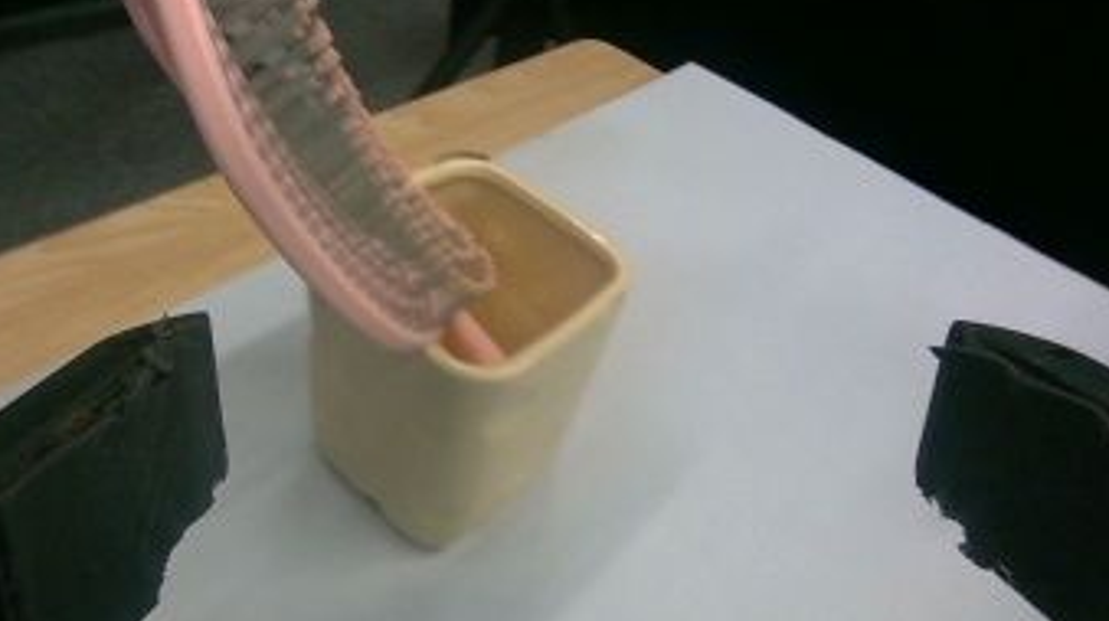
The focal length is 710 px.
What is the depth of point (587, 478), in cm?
30.1
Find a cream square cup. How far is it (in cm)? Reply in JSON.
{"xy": [440, 426], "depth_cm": 20.6}
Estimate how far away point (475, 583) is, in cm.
26.1
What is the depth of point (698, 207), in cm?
45.1
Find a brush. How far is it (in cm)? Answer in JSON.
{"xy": [381, 214], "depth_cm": 15.0}
